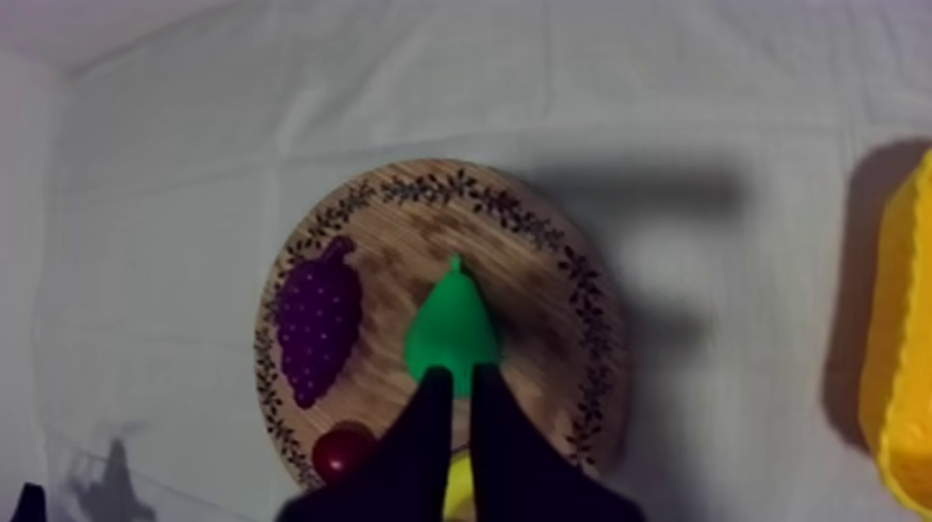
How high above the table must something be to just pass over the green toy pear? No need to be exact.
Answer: ~60 millimeters
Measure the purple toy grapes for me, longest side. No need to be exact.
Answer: ~106 millimeters
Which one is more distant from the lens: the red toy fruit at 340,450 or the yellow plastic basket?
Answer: the red toy fruit
